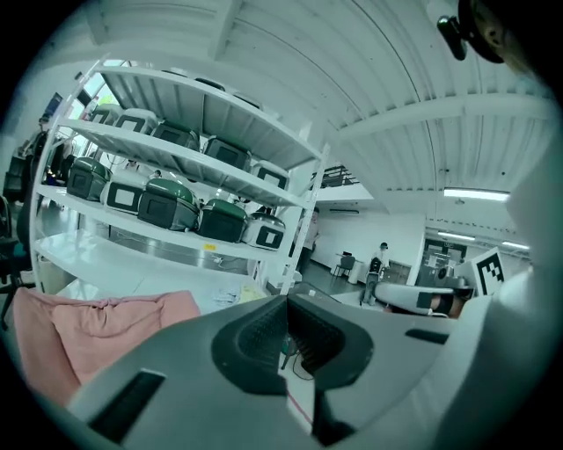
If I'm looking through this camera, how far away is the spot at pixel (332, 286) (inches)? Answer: 116.4
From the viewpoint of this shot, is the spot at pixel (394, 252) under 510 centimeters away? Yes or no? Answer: yes
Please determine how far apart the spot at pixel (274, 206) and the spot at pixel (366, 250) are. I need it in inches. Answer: 142.9
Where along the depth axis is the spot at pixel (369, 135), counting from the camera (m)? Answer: 1.498
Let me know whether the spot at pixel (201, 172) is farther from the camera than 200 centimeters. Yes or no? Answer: no
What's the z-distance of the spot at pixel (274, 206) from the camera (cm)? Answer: 141.0
